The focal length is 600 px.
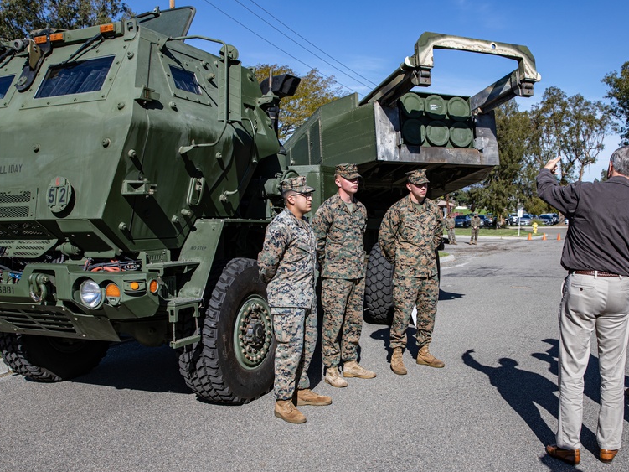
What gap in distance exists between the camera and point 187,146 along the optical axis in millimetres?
4703

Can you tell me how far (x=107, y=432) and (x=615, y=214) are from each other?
12.2 ft

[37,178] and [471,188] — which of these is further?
[471,188]

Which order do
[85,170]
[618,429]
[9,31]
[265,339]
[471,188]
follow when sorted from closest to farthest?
[618,429] → [85,170] → [265,339] → [9,31] → [471,188]

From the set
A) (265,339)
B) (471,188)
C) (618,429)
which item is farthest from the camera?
(471,188)

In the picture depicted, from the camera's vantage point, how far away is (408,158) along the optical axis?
23.7 feet

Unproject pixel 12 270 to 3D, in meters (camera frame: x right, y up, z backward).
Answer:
(-2.26, -0.26, -4.66)

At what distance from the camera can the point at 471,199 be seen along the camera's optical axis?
38.7m

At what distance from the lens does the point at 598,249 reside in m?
3.52

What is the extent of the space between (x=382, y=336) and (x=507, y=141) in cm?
2760

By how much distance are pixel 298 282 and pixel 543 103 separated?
54000 mm

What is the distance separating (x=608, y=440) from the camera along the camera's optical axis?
11.6ft

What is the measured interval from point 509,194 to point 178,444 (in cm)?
3637

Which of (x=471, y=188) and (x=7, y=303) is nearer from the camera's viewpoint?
(x=7, y=303)

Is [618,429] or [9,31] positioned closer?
[618,429]

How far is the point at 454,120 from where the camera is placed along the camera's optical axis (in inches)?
298

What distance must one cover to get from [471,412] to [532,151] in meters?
48.5

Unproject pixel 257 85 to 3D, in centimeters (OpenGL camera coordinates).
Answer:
(-57, 152, -615)

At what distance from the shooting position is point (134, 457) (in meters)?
3.93

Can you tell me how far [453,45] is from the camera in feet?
21.6

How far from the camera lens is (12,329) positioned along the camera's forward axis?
487 centimetres

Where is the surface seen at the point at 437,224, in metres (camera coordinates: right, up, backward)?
(1.22, 0.12, -5.92)

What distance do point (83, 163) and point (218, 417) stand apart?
6.89 ft
